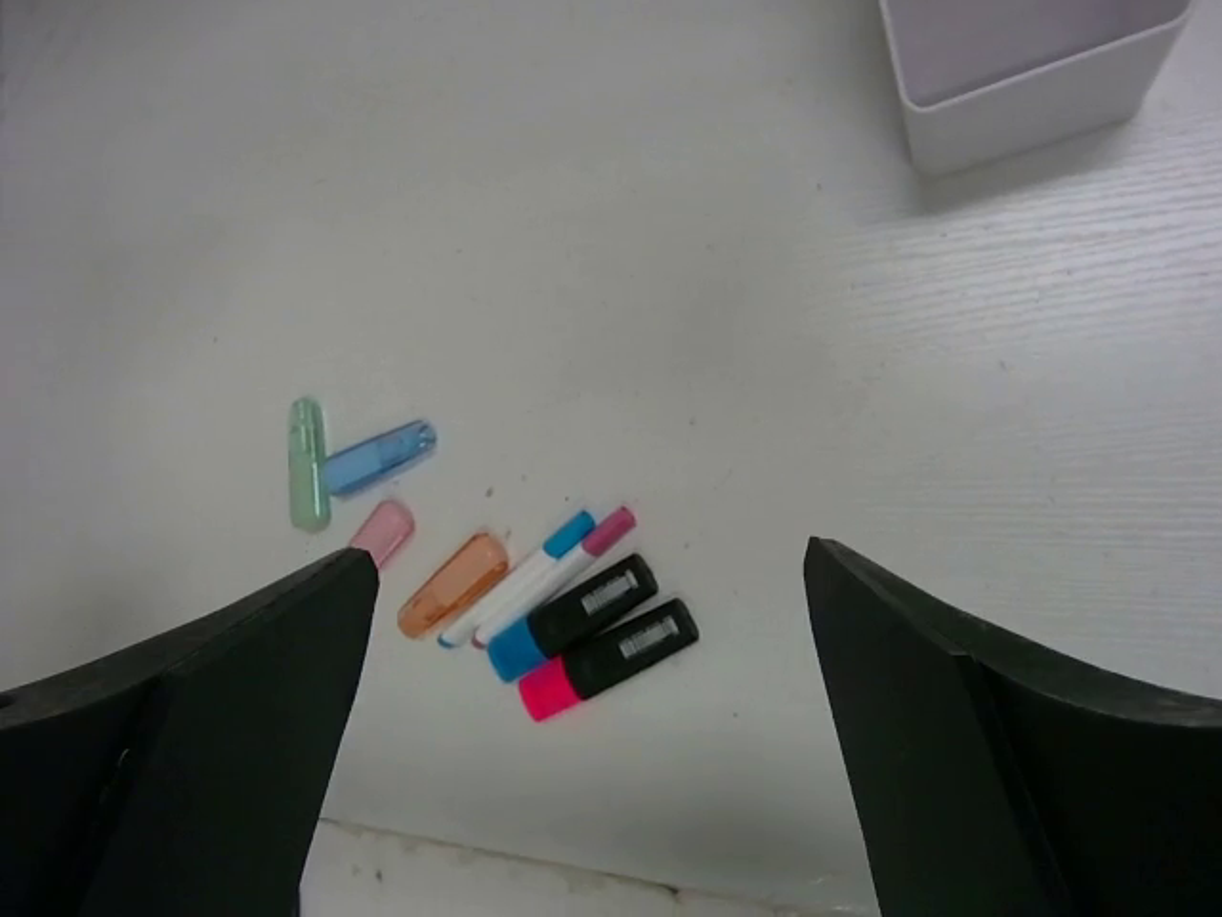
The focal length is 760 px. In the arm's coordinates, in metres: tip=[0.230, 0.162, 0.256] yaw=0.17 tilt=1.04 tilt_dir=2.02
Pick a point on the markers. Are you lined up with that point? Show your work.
Markers: pixel (619, 654)
Spot straight below the gripper: (817, 547)
Error right in the picture ≈ -0.098 m
Error up in the picture ≈ -0.053 m
Picture right, in the arm's axes = (cos(yaw), sin(yaw)) = (cos(0.17), sin(0.17)) = (0.986, 0.169)
Picture up, in the arm's axes = (-sin(yaw), cos(yaw)) = (-0.169, 0.986)
Move = error right × picture right + error up × picture up = -0.098 × (0.986, 0.169) + (-0.053) × (-0.169, 0.986) = (-0.088, -0.069) m
Target = tip + move = (0.230, 0.162) + (-0.088, -0.069) = (0.142, 0.093) m
Length of the move = √((-0.088)² + (-0.069)²) = 0.112 m
Lined up (within 0.02 m)? 0.112 ≥ 0.02, so no
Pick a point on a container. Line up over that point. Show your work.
Container: pixel (1032, 86)
Spot straight below the gripper: (817, 547)
Error right in the picture ≈ 0.099 m
Error up in the picture ≈ 0.167 m
Picture right, in the arm's axes = (cos(yaw), sin(yaw)) = (cos(0.17), sin(0.17)) = (0.986, 0.169)
Picture up, in the arm's axes = (-sin(yaw), cos(yaw)) = (-0.169, 0.986)
Move = error right × picture right + error up × picture up = 0.099 × (0.986, 0.169) + 0.167 × (-0.169, 0.986) = (0.069, 0.181) m
Target = tip + move = (0.230, 0.162) + (0.069, 0.181) = (0.299, 0.343) m
Length of the move = √(0.069² + 0.181²) = 0.194 m
Lined up before the move (within 0.02 m)? 0.194 ≥ 0.02, so no
